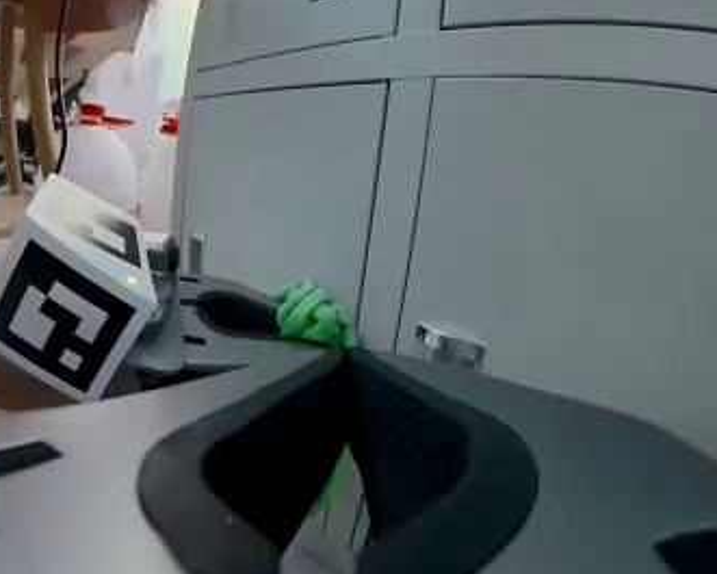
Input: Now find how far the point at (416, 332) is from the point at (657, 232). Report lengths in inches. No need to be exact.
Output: 6 in or so.
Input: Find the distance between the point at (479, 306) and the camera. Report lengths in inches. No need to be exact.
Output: 7 in, roughly.
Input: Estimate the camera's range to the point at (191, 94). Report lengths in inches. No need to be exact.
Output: About 12 in from the camera.
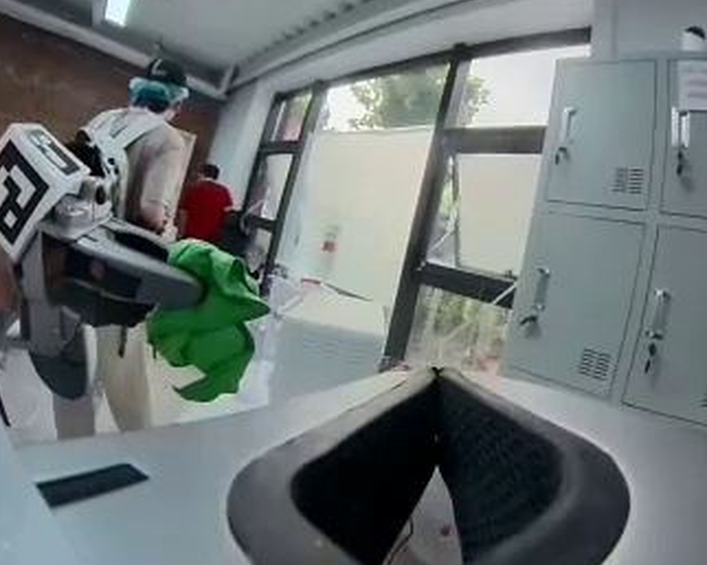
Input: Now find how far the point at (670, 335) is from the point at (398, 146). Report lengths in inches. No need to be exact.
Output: 81 in or so.
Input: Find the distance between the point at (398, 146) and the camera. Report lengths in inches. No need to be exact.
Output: 87 in, roughly.
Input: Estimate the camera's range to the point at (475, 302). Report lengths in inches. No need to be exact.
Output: About 70 in from the camera.
